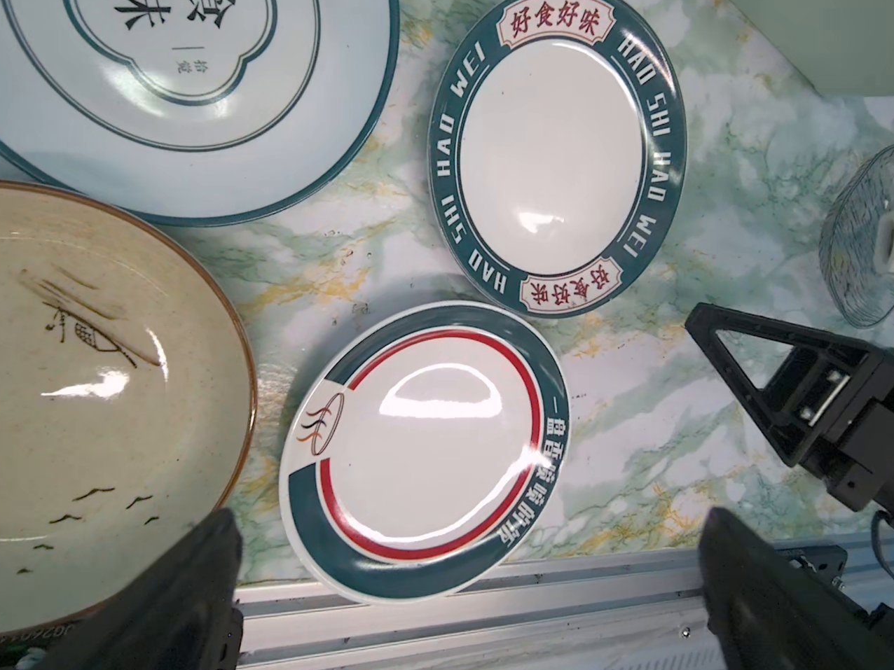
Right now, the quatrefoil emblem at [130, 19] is 232 mm from the gripper tips.
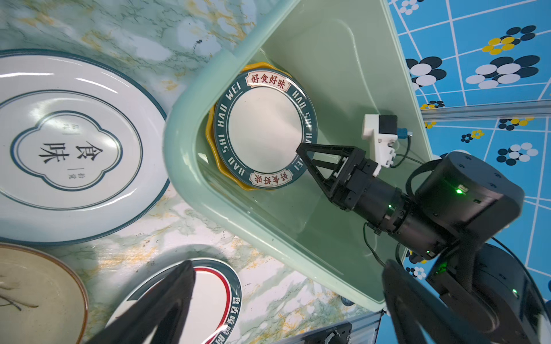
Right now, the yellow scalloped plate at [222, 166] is 227 mm from the gripper tips.
